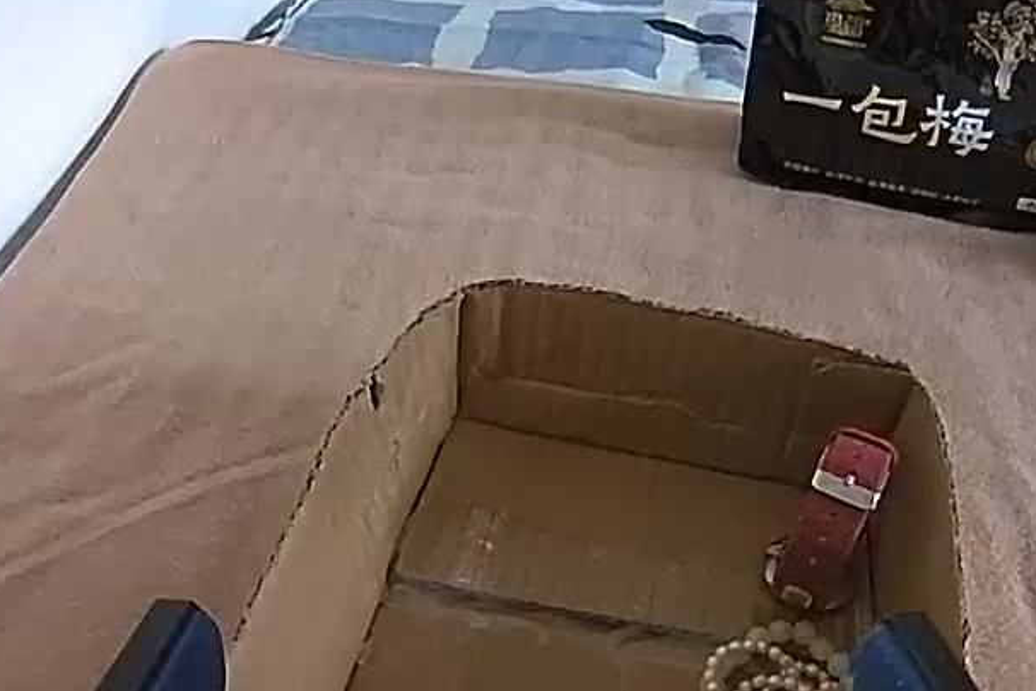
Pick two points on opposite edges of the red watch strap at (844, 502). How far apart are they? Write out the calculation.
Real size ≈ 5.7 cm
Endpoints: (793, 607), (877, 437)
Size in pixels = √((877 - 793)² + (607 - 437)²) = 190 px
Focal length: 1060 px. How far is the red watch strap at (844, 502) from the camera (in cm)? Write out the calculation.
Distance = focal length × real size / size in pixels = 1060 × 5.7 / 190 = 31.8 cm
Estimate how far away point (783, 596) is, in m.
0.305
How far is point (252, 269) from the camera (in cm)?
46.4
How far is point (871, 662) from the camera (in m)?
0.111
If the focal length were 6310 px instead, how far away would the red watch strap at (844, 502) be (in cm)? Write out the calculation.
Distance = focal length × real size / size in pixels = 6310 × 5.7 / 190 = 189.3 cm
